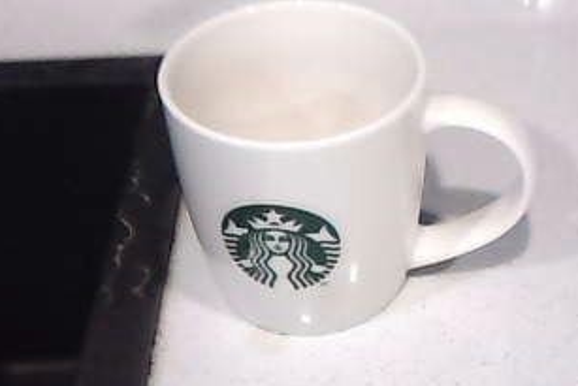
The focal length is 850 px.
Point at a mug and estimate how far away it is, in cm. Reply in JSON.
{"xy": [302, 112], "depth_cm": 32.6}
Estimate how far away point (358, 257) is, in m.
0.28
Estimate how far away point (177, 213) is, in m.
0.36
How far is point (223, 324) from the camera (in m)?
0.31
